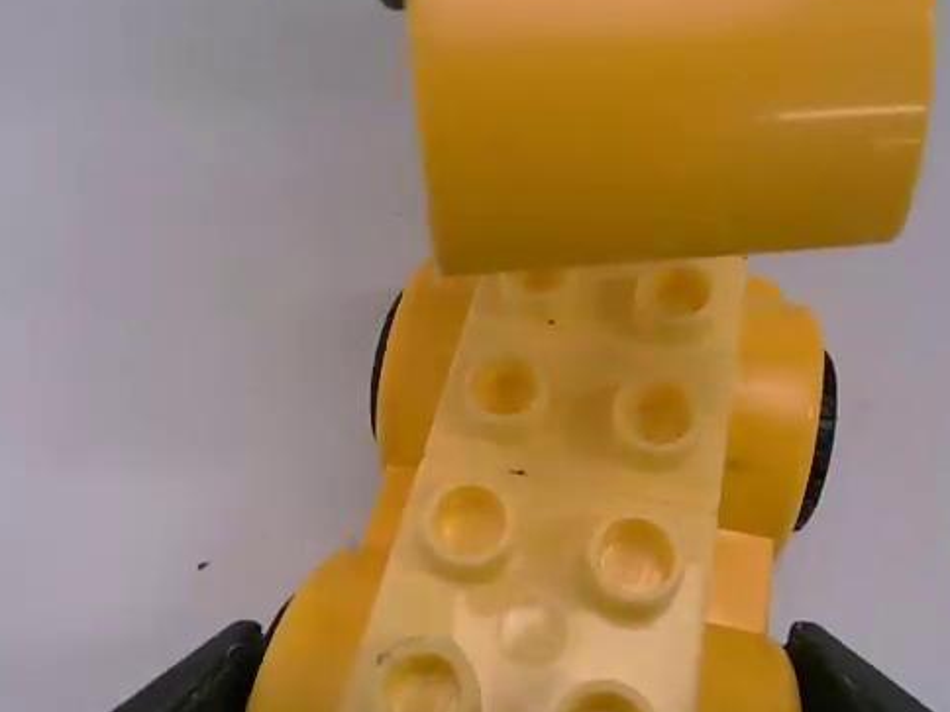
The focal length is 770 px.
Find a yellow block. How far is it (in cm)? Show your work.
Position in the image: (650, 83)
Opposite edges: (419, 92), (929, 92)
Span in the image = 929 − 419 = 510 px
Actual span ≈ 3.1 cm
Depth = focal length × actual span / span in the image = 770 × 3.1 / 510 = 4.7 cm
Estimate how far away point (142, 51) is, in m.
0.182
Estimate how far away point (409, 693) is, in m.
0.063
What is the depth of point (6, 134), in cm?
16.9
